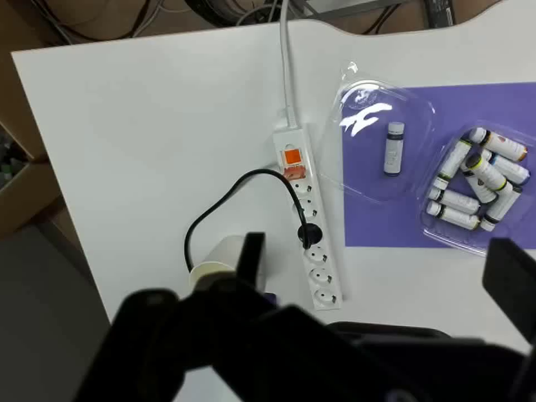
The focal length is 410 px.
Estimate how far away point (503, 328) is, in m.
0.732
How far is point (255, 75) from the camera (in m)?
0.595
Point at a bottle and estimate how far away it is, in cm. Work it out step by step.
Position in the image: (496, 143)
Edges: (470, 130), (525, 156)
Size in the image = sqrt((525 - 470)**2 + (156 - 130)**2) = 61 px
Actual size ~ 8.7 cm
Depth = focal length * actual size / size in the image = 410 * 8.7 / 61 = 58.5 cm
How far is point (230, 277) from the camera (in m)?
0.119
